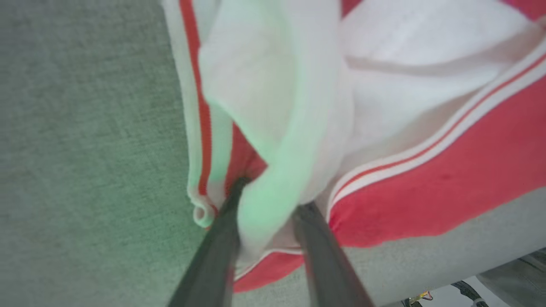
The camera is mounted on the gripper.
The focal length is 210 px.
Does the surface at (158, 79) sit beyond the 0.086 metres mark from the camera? No
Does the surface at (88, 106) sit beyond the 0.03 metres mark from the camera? Yes
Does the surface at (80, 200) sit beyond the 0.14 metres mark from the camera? No
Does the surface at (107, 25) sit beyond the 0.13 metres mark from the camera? No
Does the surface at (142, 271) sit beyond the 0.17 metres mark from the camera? No
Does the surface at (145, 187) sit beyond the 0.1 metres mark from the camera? No
